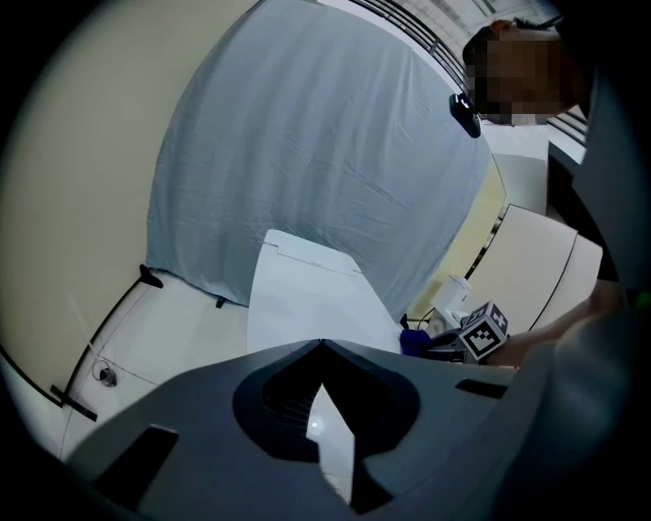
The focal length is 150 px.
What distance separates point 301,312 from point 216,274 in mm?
693

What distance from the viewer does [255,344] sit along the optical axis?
0.190 m

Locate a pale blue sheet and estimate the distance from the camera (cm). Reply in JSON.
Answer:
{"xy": [326, 152], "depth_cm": 58.2}

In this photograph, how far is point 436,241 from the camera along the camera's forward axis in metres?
0.947

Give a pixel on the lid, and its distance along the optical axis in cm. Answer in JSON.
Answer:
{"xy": [306, 294], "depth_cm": 34.9}

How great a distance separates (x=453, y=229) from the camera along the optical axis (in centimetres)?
94.1

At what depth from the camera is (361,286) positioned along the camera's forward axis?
1.685 ft

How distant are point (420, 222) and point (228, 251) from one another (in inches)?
42.35

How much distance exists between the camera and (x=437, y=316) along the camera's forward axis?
1.193 m

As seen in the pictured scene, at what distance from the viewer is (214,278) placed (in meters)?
0.730

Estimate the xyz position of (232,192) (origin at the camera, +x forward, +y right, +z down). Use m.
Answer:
(0.585, -0.409, -0.287)

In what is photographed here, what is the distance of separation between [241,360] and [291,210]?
66.5 cm

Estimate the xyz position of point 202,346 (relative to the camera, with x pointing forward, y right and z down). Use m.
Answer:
(0.535, -0.562, 0.406)

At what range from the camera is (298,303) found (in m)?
0.311

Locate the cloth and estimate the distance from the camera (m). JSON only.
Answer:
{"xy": [412, 341], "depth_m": 0.315}

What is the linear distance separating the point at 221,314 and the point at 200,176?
0.696 m

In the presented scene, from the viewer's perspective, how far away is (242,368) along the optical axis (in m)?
0.056

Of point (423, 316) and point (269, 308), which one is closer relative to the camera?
point (269, 308)

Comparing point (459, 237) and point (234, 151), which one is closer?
point (234, 151)

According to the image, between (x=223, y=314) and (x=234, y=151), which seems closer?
(x=234, y=151)
